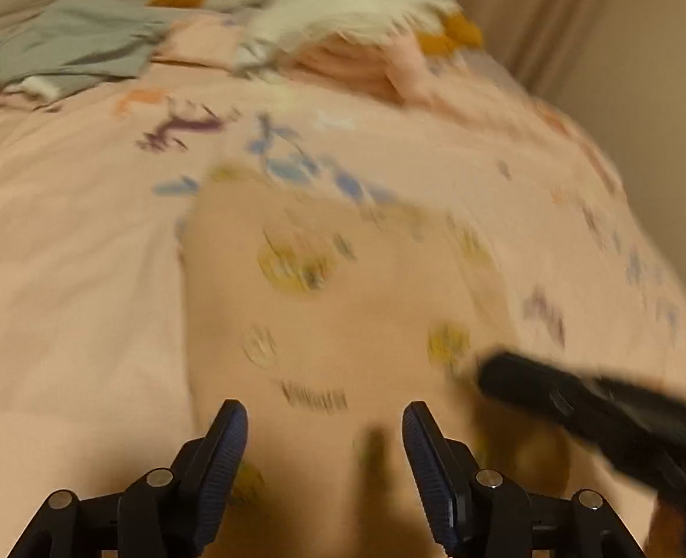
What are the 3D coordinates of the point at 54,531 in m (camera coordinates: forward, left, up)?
(0.038, 0.054, -0.046)

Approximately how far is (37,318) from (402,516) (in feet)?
0.699

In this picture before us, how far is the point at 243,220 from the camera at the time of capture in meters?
0.211

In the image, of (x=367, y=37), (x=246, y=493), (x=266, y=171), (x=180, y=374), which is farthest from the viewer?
(x=367, y=37)

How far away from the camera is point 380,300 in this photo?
0.199 m

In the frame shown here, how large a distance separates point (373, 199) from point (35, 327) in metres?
0.276

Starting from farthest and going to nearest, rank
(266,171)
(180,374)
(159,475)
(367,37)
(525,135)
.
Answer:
(525,135) > (367,37) > (266,171) > (180,374) > (159,475)

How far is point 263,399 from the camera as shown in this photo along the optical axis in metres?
0.146

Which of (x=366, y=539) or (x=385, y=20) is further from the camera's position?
(x=385, y=20)

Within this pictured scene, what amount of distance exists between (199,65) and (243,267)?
18.19 inches

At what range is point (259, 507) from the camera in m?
0.116

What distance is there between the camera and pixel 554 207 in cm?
48.3

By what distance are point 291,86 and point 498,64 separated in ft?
3.596

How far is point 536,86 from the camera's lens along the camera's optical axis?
1336 millimetres

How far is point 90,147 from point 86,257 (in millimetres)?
150

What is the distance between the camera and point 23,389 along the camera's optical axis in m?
0.117

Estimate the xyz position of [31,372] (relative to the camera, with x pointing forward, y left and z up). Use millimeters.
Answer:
(124, 155, -41)

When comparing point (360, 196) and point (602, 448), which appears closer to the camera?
point (602, 448)

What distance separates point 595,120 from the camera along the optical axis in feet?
3.718

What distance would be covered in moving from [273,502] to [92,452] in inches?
3.26

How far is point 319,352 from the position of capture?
168 millimetres

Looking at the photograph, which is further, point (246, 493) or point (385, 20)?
point (385, 20)

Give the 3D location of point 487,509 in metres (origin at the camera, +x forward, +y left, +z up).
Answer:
(0.062, -0.032, -0.049)
